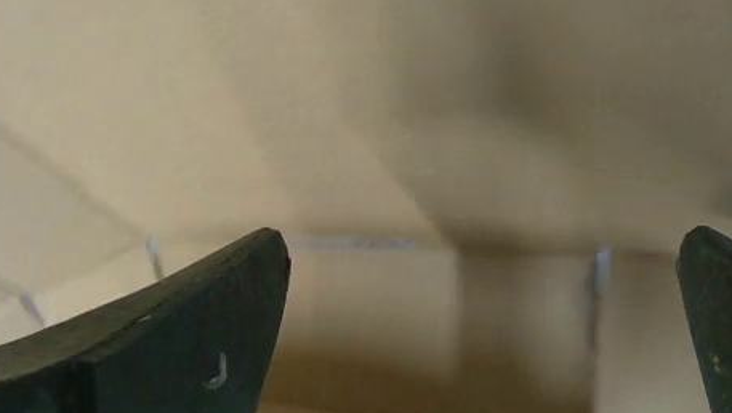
estimated 3D distance, pixel 420,351 to pixel 100,364:
6.5 in.
pixel 420,351 depth estimate:
9.5 in.
distance from camera to pixel 609,231:
7.8 in.
depth order pixel 662,320 vs pixel 521,317 - farther:
Pixel 521,317.
pixel 263,293 z distance from camera:
5.5 in.
